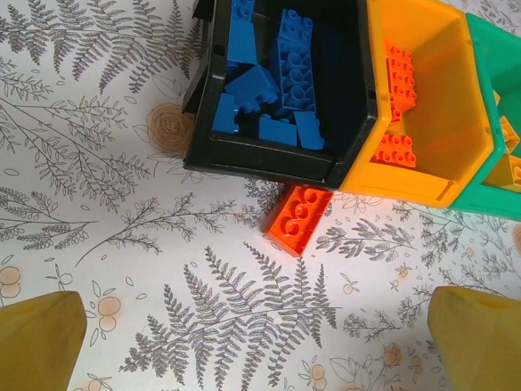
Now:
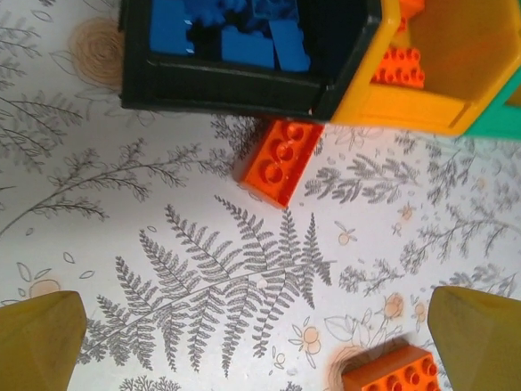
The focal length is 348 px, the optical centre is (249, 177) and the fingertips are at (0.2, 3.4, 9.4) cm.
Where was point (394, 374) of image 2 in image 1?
out of view
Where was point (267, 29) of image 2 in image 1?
[292, 117]
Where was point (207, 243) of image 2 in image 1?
[235, 281]
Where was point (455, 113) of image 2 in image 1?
[441, 189]
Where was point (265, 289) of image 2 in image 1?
[281, 325]
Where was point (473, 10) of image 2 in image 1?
[451, 110]
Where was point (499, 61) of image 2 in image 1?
[472, 150]
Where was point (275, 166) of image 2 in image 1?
[293, 222]
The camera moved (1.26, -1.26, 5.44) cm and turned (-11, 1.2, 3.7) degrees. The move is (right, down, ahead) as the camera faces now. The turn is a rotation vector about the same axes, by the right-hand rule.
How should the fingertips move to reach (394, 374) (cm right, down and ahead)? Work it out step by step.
Same point in image 1: out of view, so can't triangulate
Depth by eye ≈ 22.3 cm
Right of the camera ≈ 9.4 cm
Down from the camera ≈ 12.8 cm
Offset = (right, down, depth) - fingertips = (9.4, 12.8, 22.3) - (0.2, 3.4, 9.4) = (9.2, 9.4, 12.9) cm
Would closing now pinch that exact spot? no
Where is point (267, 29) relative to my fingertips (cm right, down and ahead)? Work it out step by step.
Same point in image 1: (292, 117)
Lens distortion: small
With the camera's turn undone = (292, 117) rotated by (11, -1.2, -3.7) degrees = (280, 43)
Disparity in y = 43 - 29 = 14 px
Pixels from centre = 43 - 177 = -134 px
Depth = (focal length · move down - pixels from centre · move ahead) / disparity = (348 · (-1.26) - (-134) · 5.44) / 14 = (-438.48 - (-728.96)) / 14 = 290.48 / 14 = 20.7 cm
Right of the camera = (x - centre x) · depth / focal length = (267 - 249) · 20.7 / 348 = 1.1 cm
Down from the camera = (y - centre y) · depth / focal length = (29 - 177) · 20.7 / 348 = -8.8 cm
Offset = (right, down, depth) - fingertips = (1.1, -8.8, 20.7) - (0.2, 3.4, 9.4) = (0.9, -12.2, 11.3) cm
Would closing now pinch that exact spot? no
